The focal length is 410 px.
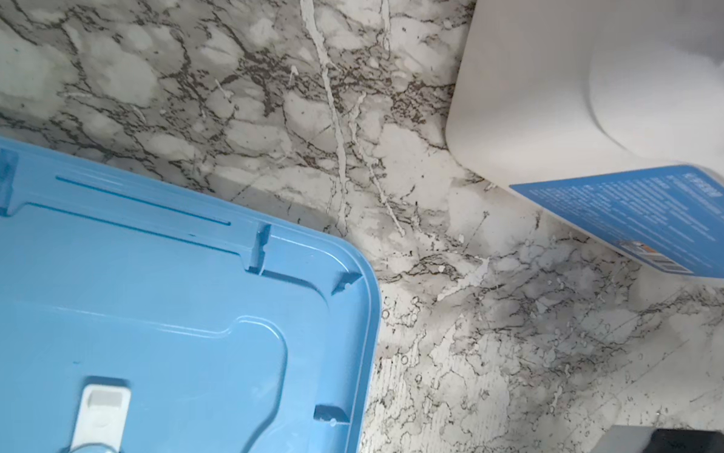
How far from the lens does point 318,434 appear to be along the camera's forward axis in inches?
8.27

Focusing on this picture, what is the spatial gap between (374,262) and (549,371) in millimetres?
168

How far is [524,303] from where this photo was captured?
29.2 cm

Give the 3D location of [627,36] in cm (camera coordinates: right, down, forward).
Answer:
(9.0, -5.9, 15.0)

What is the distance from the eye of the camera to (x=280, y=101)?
21.6cm

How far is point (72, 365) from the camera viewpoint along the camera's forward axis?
16.2 centimetres

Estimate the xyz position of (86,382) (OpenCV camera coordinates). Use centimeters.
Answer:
(-11.9, 6.3, 16.4)

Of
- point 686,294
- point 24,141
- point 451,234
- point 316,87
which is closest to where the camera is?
point 24,141

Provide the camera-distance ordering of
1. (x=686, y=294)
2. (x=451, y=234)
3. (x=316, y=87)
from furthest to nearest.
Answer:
(x=686, y=294), (x=451, y=234), (x=316, y=87)

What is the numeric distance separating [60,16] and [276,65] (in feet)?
0.30

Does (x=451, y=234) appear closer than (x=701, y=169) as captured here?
No

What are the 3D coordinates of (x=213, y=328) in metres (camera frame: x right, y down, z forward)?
(-0.071, 0.047, 0.189)

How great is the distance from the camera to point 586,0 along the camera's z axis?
0.17 metres

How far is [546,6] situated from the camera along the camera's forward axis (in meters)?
0.20

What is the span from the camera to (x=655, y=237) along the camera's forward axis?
0.872 ft

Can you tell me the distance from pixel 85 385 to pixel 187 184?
0.309 feet

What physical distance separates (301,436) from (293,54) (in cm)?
18.8

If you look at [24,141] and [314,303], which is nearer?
[24,141]

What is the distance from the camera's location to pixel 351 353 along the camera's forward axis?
0.723 ft

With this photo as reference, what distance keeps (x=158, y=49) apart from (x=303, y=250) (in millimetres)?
110

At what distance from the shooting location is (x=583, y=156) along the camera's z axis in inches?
7.60

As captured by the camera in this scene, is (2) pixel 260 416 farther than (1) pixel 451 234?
No

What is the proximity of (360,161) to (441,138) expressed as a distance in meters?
0.06
